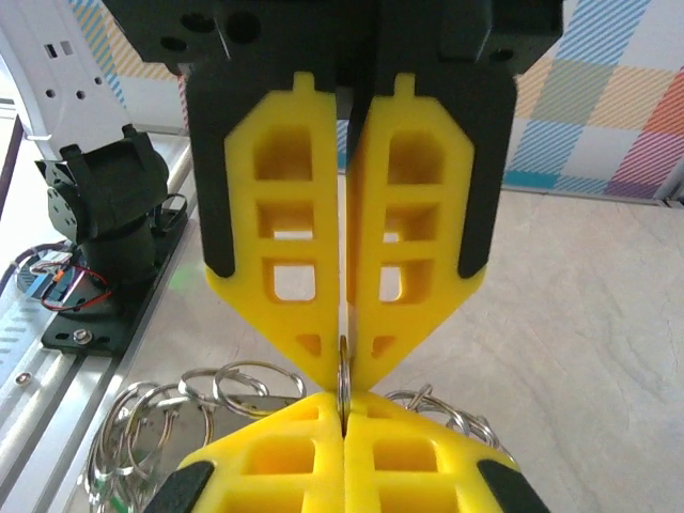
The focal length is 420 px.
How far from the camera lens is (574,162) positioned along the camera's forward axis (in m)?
0.676

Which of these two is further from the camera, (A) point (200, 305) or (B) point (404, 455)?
(A) point (200, 305)

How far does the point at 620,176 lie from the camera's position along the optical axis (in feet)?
2.266

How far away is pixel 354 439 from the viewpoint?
0.228 feet

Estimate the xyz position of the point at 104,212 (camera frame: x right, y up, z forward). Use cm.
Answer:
(-18.0, 3.5, 32.2)

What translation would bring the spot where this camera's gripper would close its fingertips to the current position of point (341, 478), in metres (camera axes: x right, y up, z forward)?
(-0.001, 0.004, -0.033)

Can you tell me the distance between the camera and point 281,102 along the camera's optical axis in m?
0.073

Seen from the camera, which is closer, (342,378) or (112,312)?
(342,378)

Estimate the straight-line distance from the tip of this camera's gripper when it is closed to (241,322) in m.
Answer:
0.315

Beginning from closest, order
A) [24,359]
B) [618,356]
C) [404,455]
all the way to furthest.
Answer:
1. [404,455]
2. [24,359]
3. [618,356]

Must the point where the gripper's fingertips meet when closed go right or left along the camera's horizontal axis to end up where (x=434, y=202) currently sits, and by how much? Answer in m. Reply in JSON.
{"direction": "right", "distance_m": 0.017}

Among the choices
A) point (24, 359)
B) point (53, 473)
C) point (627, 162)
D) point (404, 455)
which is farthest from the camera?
point (627, 162)

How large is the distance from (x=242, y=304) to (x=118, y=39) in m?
0.637

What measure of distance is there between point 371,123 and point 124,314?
1.215 ft

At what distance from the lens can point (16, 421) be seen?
0.307 meters

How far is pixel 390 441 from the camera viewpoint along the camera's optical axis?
0.233ft

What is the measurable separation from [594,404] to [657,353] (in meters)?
0.109

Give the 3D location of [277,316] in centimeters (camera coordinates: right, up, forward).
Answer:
(-1.2, -1.2, 8.4)

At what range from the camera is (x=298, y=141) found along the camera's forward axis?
7.7 cm

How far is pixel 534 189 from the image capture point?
649mm

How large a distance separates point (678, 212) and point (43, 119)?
774 mm

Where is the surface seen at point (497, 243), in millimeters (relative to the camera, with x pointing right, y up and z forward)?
(197, 18, 516)

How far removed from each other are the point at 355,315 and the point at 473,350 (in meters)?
0.340

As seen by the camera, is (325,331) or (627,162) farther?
(627,162)

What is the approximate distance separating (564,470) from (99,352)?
38.4cm

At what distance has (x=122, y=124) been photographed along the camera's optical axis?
32.3 centimetres

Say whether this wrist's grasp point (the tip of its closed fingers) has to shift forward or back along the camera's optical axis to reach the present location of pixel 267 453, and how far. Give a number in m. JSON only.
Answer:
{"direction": "back", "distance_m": 0.021}
